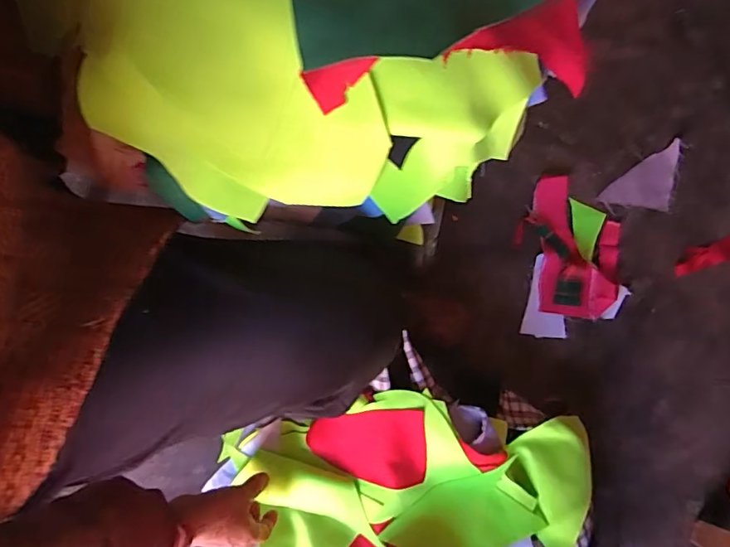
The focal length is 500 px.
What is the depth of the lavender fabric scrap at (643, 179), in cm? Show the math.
Edge pixels: (597, 201), (681, 141)
Actual span ≈ 15.6 cm
Apparent span = √((681 - 597)² + (201 - 141)²) = 103 px
Depth = focal length × actual span / apparent span = 500 × 15.6 / 103 = 75.7 cm
